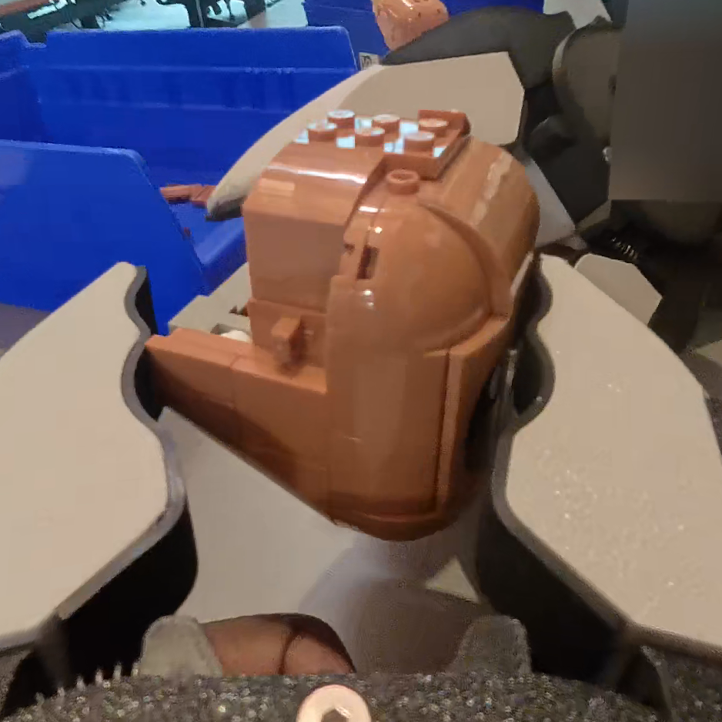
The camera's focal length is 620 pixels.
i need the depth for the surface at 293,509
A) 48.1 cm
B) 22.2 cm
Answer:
B) 22.2 cm
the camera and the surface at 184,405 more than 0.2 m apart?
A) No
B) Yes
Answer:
A) No
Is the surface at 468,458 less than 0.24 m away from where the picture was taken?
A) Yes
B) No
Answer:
A) Yes
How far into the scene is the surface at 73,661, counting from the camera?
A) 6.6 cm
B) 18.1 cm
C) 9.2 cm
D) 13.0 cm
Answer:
A) 6.6 cm
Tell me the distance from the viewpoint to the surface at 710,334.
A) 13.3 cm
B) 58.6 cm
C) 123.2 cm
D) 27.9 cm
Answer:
D) 27.9 cm
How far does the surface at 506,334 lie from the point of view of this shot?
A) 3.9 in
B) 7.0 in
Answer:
A) 3.9 in
